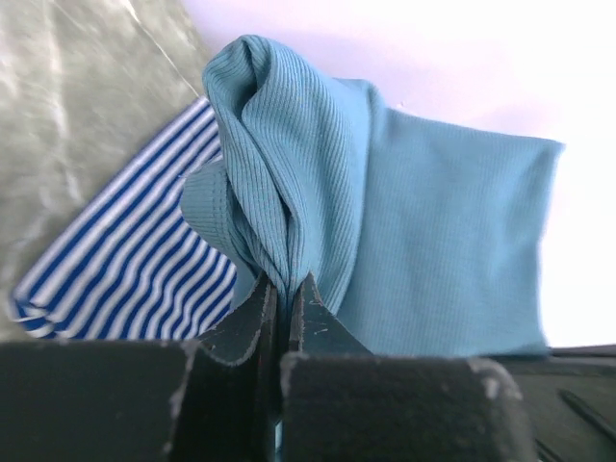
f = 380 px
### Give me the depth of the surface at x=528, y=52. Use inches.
Roughly 10.6 in.

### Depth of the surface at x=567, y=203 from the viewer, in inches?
Estimated at 13.1 in.

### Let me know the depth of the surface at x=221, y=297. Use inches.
Depth: 10.9 in.

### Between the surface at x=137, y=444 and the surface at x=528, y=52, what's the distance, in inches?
13.1 in

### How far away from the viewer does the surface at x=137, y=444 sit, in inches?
It's roughly 1.1 in from the lens.

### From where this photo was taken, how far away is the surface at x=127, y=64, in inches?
Depth: 9.7 in.

